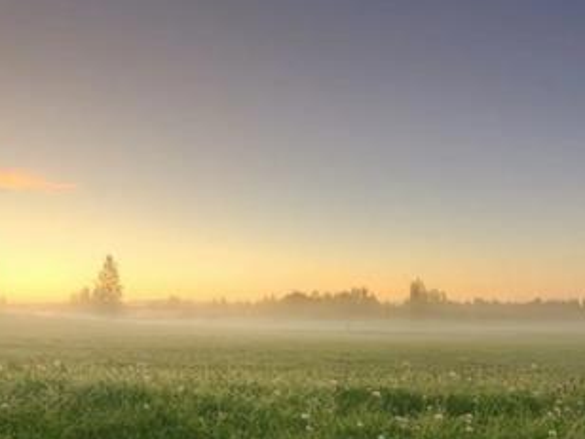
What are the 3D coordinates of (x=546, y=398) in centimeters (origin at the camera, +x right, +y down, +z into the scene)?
(432, 306, 1251)

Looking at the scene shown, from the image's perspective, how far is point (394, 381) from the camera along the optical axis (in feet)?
49.0

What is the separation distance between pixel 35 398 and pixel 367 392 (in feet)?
17.7

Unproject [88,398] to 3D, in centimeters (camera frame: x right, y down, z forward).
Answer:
(-310, 271, 1033)

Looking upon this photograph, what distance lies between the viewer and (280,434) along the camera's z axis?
29.8 ft

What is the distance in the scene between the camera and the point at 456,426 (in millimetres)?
9698

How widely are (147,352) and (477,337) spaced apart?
48.6m

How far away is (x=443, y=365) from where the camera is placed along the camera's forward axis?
1124 inches

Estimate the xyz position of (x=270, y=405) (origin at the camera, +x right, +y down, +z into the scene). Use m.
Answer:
(-0.35, 2.79, 10.49)

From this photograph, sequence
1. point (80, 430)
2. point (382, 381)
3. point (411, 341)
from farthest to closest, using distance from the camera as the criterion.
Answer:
point (411, 341) > point (382, 381) > point (80, 430)

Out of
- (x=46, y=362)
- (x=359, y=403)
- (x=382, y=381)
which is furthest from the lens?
(x=46, y=362)

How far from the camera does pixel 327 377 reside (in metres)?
18.5

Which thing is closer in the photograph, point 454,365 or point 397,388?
point 397,388

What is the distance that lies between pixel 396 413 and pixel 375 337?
54.5m

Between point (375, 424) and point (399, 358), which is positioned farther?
point (399, 358)

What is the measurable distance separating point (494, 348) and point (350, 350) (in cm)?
1201

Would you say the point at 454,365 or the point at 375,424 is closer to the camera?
the point at 375,424

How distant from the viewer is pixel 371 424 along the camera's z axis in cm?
964

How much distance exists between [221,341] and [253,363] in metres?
21.9

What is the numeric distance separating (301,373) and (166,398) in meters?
9.15

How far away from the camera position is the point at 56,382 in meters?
11.3

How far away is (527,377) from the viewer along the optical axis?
21109 mm

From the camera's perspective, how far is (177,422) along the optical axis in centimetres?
948
